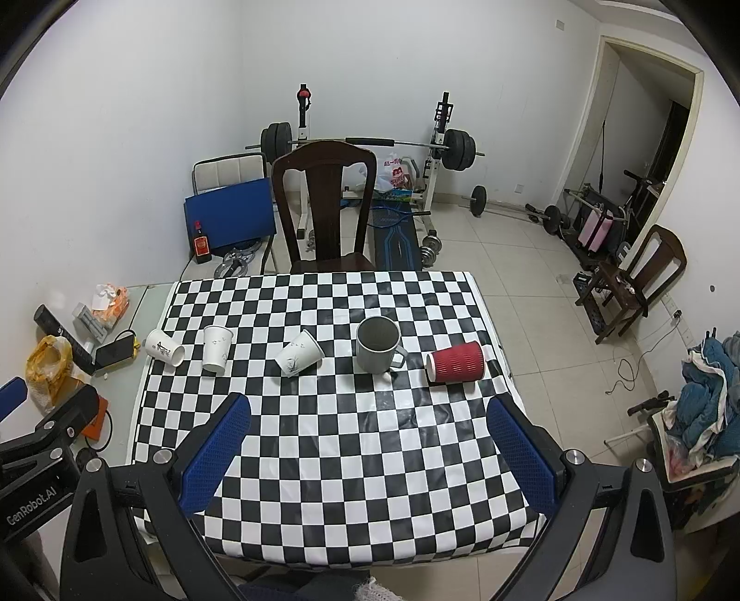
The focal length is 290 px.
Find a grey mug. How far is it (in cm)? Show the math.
Position in the image: (379, 334)
Edge pixels: (370, 316), (386, 370)
Size in pixels = √((386 - 370)² + (370 - 316)²) = 56 px
Physical size ≈ 11.1 cm
Distance = focal length × physical size / size in pixels = 290 × 11.1 / 56 = 57.5 cm
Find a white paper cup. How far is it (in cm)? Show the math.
Position in the image: (304, 351)
Edge pixels: (279, 365), (316, 342)
Size in pixels = √((316 - 279)² + (365 - 342)²) = 44 px
Physical size ≈ 8.6 cm
Distance = focal length × physical size / size in pixels = 290 × 8.6 / 44 = 56.7 cm
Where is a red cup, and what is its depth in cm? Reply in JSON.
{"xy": [456, 364], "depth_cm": 52.7}
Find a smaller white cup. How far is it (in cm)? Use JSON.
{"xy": [157, 345], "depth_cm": 50.9}
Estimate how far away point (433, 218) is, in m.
2.252
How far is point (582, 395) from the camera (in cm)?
129.4
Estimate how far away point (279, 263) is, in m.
1.325
